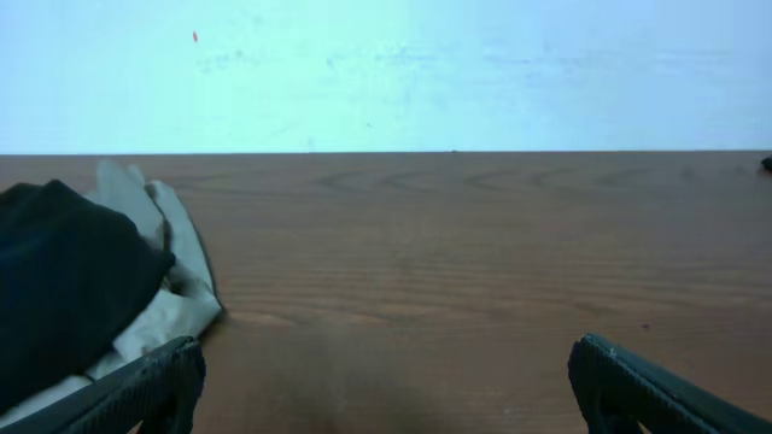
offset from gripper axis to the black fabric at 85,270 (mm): 195 to the left, 68 down
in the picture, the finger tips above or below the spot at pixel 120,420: above
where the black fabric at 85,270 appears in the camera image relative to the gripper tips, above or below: above
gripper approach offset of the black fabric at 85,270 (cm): 13.7
